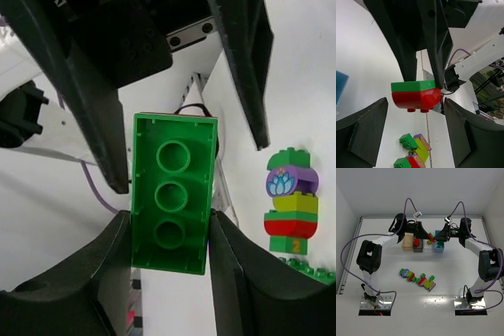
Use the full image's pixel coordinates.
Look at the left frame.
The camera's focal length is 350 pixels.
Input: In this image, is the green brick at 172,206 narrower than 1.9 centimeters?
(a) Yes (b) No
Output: b
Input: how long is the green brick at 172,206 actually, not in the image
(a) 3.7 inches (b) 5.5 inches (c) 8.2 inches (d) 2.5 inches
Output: d
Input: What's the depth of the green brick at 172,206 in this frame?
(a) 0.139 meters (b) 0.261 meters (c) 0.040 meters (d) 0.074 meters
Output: a
